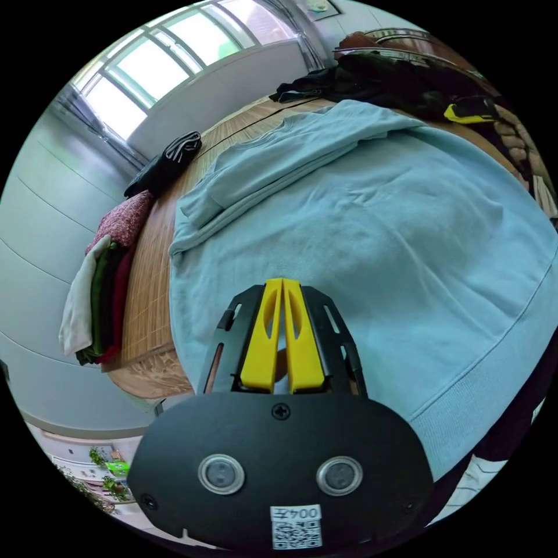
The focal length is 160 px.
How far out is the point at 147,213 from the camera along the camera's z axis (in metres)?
0.690

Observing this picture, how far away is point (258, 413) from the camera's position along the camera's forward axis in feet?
0.149

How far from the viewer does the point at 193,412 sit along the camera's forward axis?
0.140 feet

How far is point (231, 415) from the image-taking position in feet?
0.144

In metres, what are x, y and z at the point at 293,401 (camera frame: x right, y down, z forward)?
(0.004, 0.041, 0.049)

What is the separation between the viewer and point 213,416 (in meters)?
0.043

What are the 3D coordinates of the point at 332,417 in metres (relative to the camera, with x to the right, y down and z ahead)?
(0.018, 0.045, 0.044)

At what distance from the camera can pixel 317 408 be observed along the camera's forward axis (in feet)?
0.153

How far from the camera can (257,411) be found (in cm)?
4.6

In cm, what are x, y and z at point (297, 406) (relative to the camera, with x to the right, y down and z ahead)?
(0.6, 4.2, 4.7)

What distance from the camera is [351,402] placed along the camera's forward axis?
0.156 ft

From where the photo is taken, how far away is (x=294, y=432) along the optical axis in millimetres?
40
